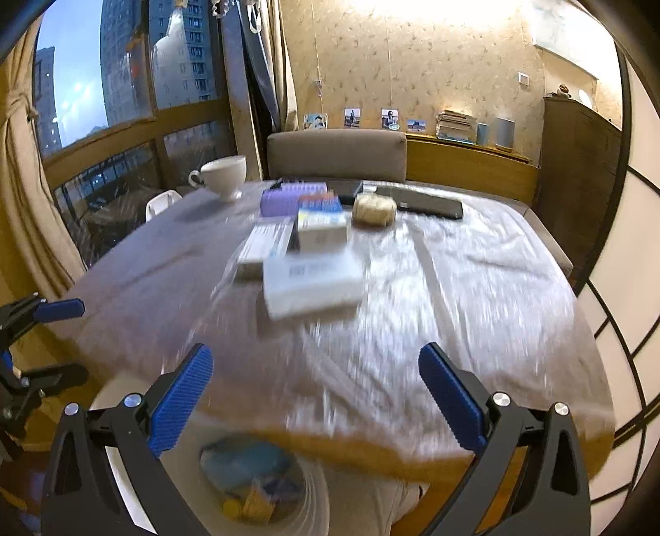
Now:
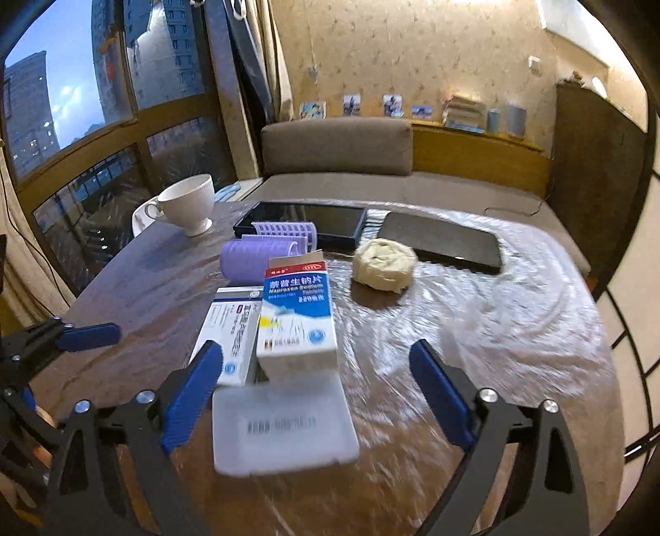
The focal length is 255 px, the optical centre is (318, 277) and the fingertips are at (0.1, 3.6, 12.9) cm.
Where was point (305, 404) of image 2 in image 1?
[328, 259]
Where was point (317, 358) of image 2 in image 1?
[335, 234]
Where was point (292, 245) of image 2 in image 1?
[313, 192]
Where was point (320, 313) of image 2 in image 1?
[336, 212]
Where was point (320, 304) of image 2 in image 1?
[335, 210]
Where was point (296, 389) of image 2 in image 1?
[321, 253]
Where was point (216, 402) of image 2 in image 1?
[266, 263]
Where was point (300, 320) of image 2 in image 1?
[324, 215]
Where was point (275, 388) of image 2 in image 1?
[307, 253]
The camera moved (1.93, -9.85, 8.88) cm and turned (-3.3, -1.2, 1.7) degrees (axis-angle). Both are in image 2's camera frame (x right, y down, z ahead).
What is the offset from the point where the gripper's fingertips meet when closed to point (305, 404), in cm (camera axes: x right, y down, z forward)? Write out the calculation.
Match in image 1: (328, 259)
Lens distortion: too large to triangulate
Estimated depth ≈ 12.8 cm
Right of the camera ≈ -0.7 cm
Down from the camera ≈ 7.0 cm
Offset = (right, down, depth) − fingertips = (-0.7, 7.0, 12.8) − (0.1, 3.6, 12.9) = (-0.8, 3.4, -0.1) cm
Would the fingertips close on that exact spot? no
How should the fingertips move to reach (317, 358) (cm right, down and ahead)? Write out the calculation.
Match in image 1: (335, 234)
Lens distortion: small
Corrected for the turn = (335, 234) rotated by (3.3, 1.2, -1.7) degrees = (339, 218)
Parallax in y = 218 − 358 = -140 px
Pixels from centre = 218 − 277 = -59 px
Depth = (focal length × move down − pixels from centre × move ahead) / parallax = (255 × (-9.85) − (-59) × 8.88) / (-140) = (-2511.75 − (-523.92)) / (-140) = -1987.83 / (-140) = 14.2 cm
Right of the camera ≈ -0.1 cm
Down from the camera ≈ 4.7 cm
Offset = (right, down, depth) − fingertips = (-0.1, 4.7, 14.2) − (0.1, 3.6, 12.9) = (-0.2, 1.1, 1.3) cm
Would the fingertips close on that exact spot? maybe
